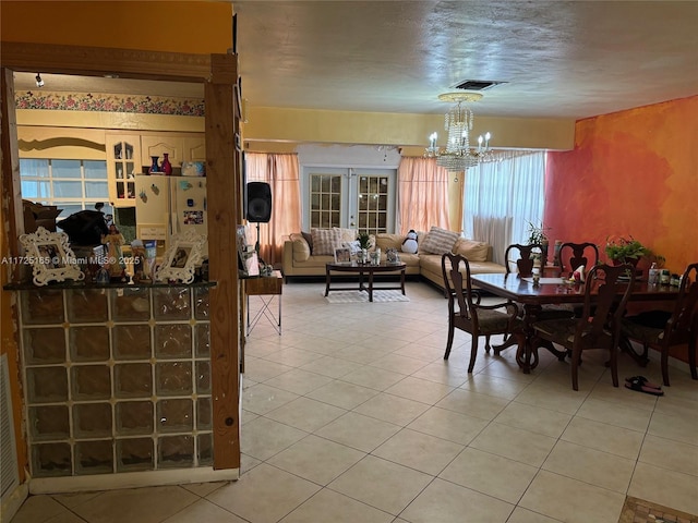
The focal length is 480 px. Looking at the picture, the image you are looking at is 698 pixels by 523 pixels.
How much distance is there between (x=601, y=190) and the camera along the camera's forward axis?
4.99 metres

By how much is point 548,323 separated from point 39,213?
352cm

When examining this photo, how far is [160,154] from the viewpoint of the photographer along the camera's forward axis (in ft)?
16.4

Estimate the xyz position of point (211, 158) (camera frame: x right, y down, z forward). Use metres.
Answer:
(-0.62, -0.47, 2.15)

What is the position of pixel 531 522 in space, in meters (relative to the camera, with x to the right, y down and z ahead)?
(0.80, 1.14, 2.08)

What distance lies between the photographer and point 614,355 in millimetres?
3576

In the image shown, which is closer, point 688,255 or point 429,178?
point 688,255

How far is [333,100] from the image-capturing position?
14.8 ft

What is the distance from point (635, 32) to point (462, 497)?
2.54m

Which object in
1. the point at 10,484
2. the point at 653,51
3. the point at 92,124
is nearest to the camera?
the point at 10,484

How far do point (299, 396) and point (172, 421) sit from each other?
44.1 inches

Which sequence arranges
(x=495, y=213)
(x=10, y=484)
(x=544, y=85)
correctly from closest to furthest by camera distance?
(x=10, y=484), (x=544, y=85), (x=495, y=213)

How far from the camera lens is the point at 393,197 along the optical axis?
355 inches

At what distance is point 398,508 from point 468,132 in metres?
3.93

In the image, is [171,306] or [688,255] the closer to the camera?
[171,306]

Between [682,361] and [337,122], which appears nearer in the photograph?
[682,361]

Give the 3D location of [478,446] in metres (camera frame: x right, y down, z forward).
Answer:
(0.73, 1.05, 2.70)

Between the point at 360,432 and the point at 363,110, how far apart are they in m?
3.38

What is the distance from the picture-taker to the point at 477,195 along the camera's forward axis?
26.6 ft

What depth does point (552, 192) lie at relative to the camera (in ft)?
19.2

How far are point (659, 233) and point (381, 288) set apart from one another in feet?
12.3

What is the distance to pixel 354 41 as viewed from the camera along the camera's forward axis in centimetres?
276

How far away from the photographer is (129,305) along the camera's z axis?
7.36ft
